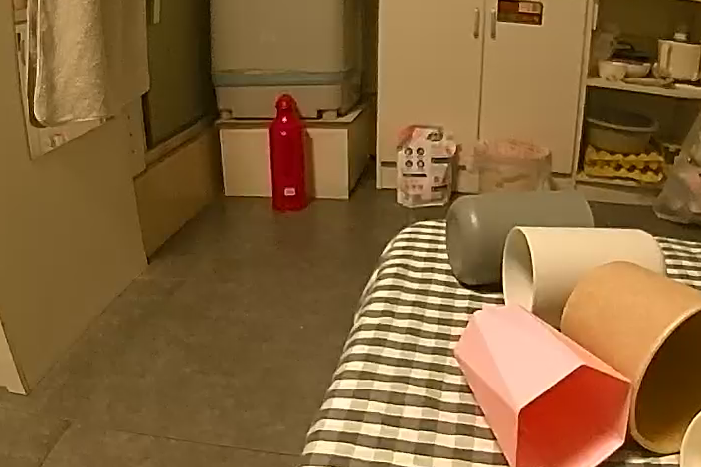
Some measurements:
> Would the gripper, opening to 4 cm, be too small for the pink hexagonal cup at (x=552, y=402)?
yes
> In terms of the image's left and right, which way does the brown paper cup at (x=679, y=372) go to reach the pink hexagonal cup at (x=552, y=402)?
left
